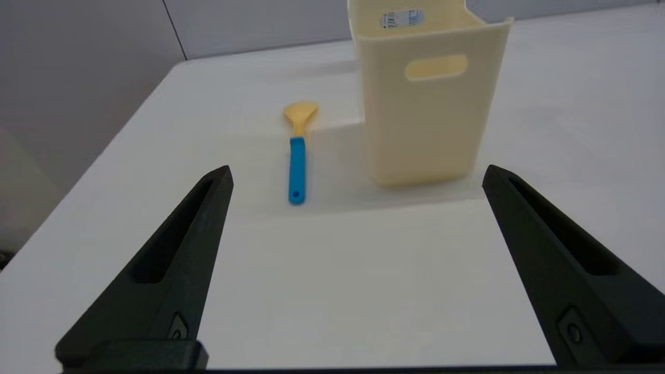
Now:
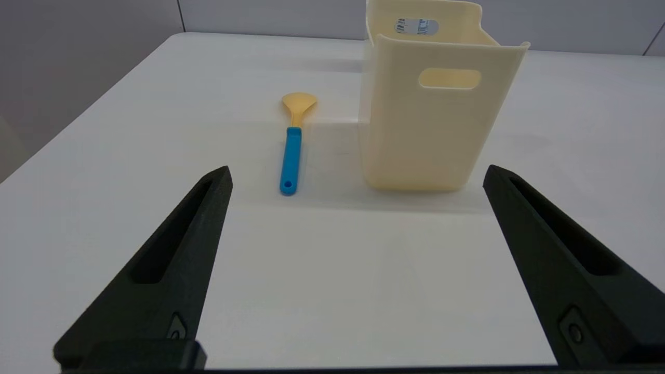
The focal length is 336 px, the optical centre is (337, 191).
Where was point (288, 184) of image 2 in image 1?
[296, 193]
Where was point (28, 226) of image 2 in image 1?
[62, 265]
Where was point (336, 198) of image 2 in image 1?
[344, 201]
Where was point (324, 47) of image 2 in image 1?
[320, 51]
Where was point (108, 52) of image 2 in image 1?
[119, 90]
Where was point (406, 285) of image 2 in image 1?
[421, 279]
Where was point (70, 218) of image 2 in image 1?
[98, 253]
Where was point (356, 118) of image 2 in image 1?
[357, 118]
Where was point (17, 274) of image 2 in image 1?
[57, 311]
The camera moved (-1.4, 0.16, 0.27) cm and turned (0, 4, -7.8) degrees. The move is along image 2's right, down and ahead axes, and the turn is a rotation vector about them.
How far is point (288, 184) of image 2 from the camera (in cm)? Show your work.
Same point in image 1: (296, 193)
Lens distortion: small
Corrected for the turn = (296, 193) rotated by (0, -4, 7.8) degrees = (272, 186)
Parallax in x = 272 − 288 = -16 px
Pixels from centre = 272 − 337 = -65 px
Depth = (focal length × move right − pixels from centre × move ahead) ÷ parallax = (336 × (-1.4) − (-65) × 0.27) ÷ (-16) = (-470.4 − (-17.55)) ÷ (-16) = -452.85 ÷ (-16) = 28.3 cm
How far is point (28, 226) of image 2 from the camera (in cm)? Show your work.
Same point in image 1: (62, 265)
Lens distortion: small
Corrected for the turn = (62, 265) rotated by (0, -4, 7.8) degrees = (12, 228)
Parallax in x = 12 − 28 = -16 px
Pixels from centre = 12 − 337 = -325 px
Depth = (focal length × move right − pixels from centre × move ahead) ÷ parallax = (336 × (-1.4) − (-325) × 0.27) ÷ (-16) = (-470.4 − (-87.75)) ÷ (-16) = -382.65 ÷ (-16) = 23.9 cm
